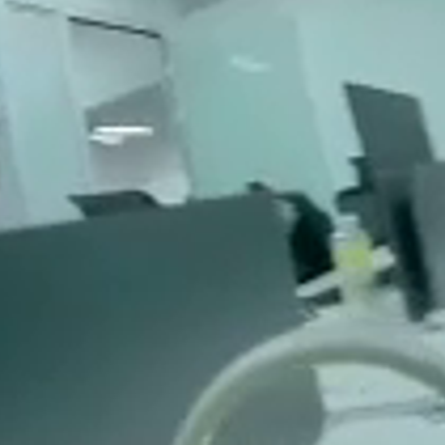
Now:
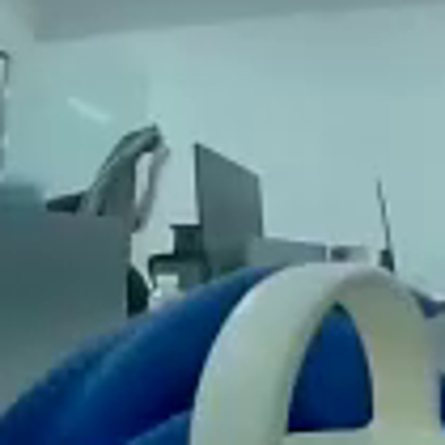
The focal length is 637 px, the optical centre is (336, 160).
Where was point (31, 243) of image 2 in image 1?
[179, 237]
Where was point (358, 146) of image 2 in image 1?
out of view
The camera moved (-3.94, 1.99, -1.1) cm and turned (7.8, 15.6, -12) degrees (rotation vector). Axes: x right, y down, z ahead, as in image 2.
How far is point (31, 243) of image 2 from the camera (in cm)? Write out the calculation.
Same point in image 1: (179, 237)
Lens distortion: too large to triangulate
Depth by eye: about 40.7 cm
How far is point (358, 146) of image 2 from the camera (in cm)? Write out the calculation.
Same point in image 1: out of view, so can't triangulate
Depth by eye: about 362.2 cm
